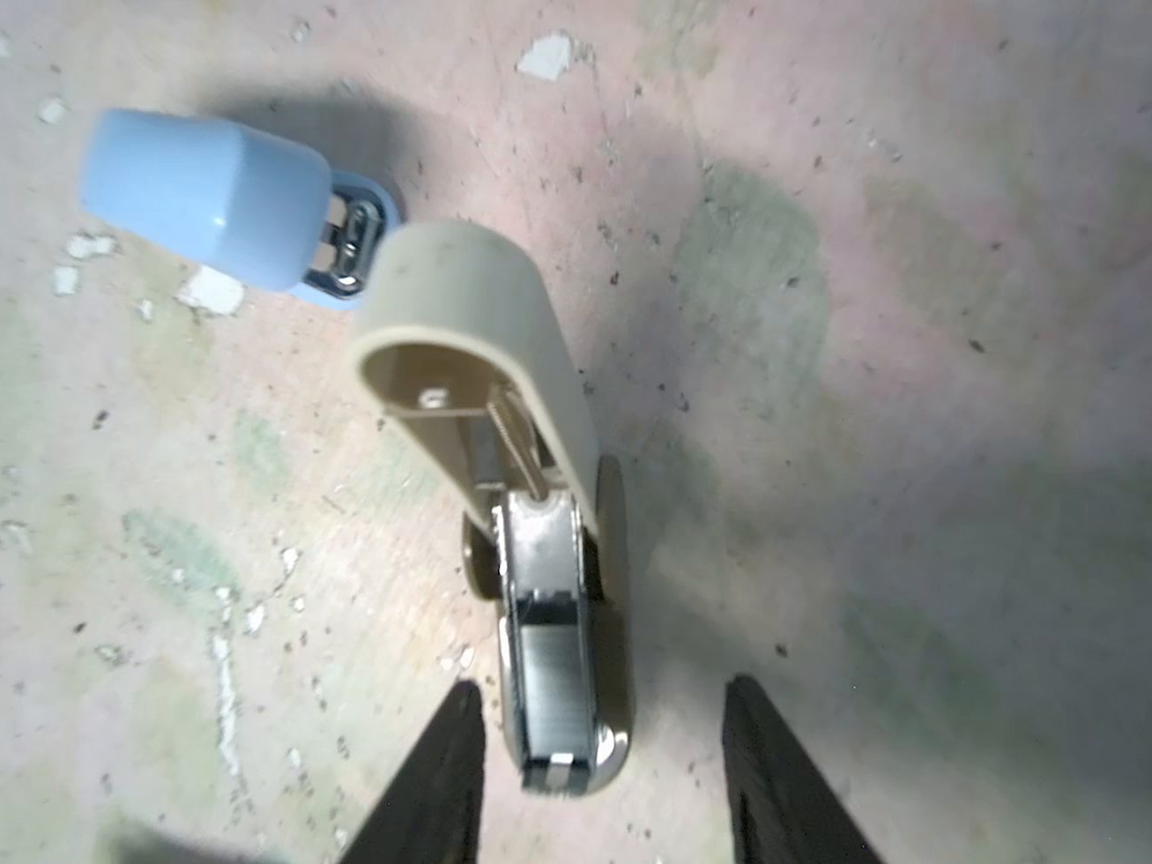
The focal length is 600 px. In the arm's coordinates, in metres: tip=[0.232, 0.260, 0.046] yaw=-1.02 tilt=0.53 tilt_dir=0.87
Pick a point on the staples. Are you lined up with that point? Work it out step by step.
Staples: pixel (553, 677)
Spot straight below the gripper: (605, 662)
Error right in the image ≈ -0.010 m
Error up in the image ≈ -0.002 m
Image right, in the arm's axes = (cos(yaw), sin(yaw)) = (cos(-1.02), sin(-1.02)) = (0.523, -0.852)
Image up, in the arm's axes = (-sin(yaw), cos(yaw)) = (0.852, 0.523)
Move = error right * image right + error up * image up = -0.010 * (0.523, -0.852) + (-0.002) * (0.852, 0.523) = (-0.007, 0.007) m
Target = tip + move = (0.232, 0.260) + (-0.007, 0.007) = (0.225, 0.267) m
Length of the move = sqrt((-0.007)^2 + 0.007^2) = 0.010 m
Lined up (within 0.02 m)? 0.010 < 0.02, so yes
